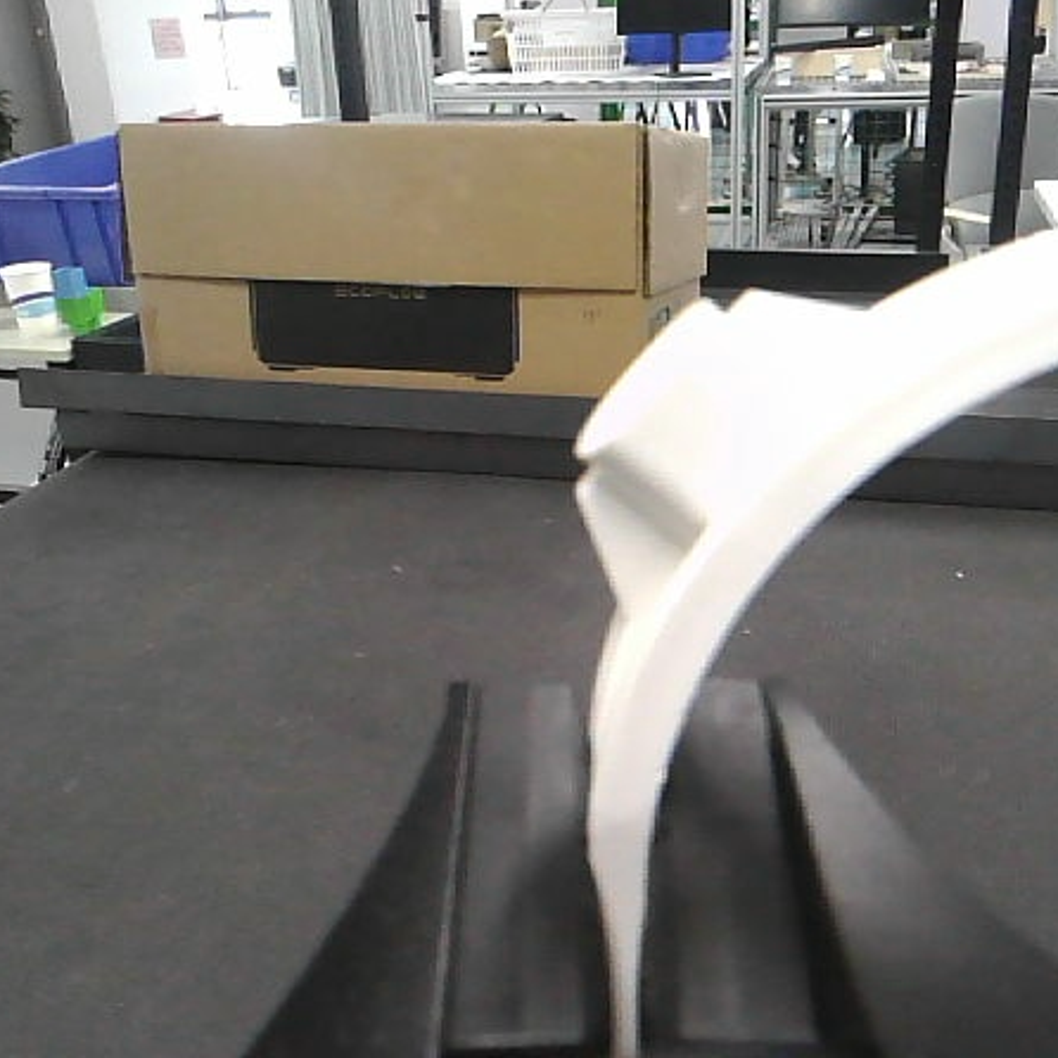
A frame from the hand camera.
1. Tell me if the cardboard box at (435, 257) would slide into a 0.09 meters opening without touching the sides. Reply YES or NO.
NO
2. Along its longest axis, how long is the cardboard box at (435, 257)?
0.50 meters
3. Give me the range from the camera to the cardboard box at (435, 257).
0.97 meters
